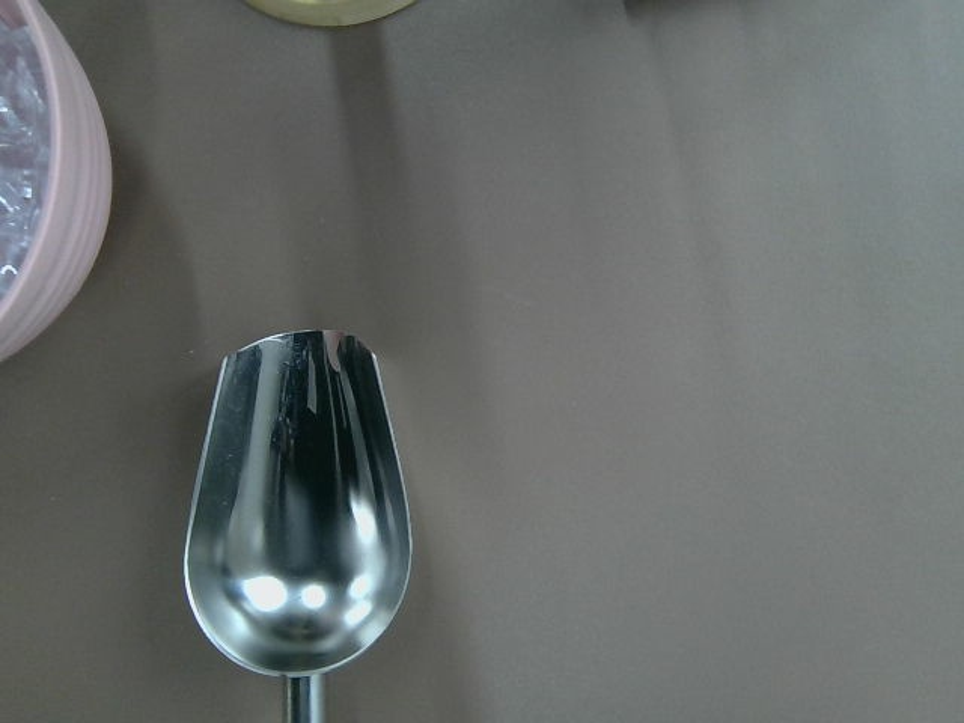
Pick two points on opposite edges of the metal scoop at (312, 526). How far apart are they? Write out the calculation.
Actual size ≈ 9.6 cm
Edges: (189, 526), (410, 526)
Apparent size = 410 - 189 = 221 px
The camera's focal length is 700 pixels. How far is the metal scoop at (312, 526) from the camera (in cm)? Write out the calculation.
Distance from the camera = focal length · actual size / apparent size = 700 · 9.6 / 221 = 30.4 cm
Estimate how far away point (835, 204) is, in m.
0.329
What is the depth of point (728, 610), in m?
0.332
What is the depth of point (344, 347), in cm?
32.6
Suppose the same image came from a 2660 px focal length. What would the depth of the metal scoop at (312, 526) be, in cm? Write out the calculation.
Distance from the camera = focal length · actual size / apparent size = 2660 · 9.6 / 221 = 115.5 cm
